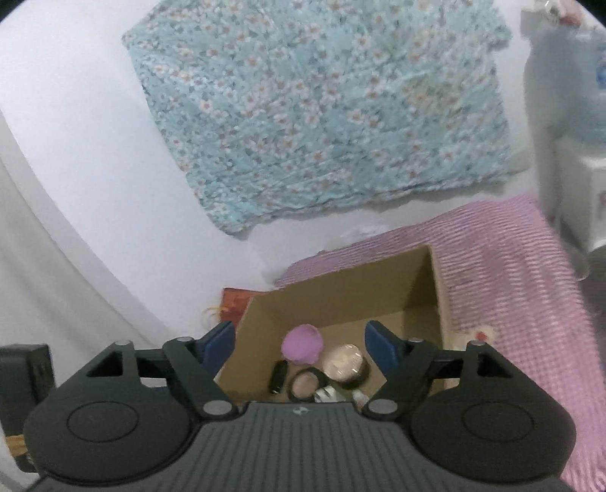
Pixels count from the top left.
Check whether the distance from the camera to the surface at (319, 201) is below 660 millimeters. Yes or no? No.
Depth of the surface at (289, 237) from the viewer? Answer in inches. 48.7 inches.
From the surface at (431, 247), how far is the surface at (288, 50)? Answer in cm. 77.2 centimeters.
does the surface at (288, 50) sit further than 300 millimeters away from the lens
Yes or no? Yes.
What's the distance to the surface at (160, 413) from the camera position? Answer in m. 0.050 meters.
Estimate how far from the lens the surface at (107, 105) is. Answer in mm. 780 millimeters.
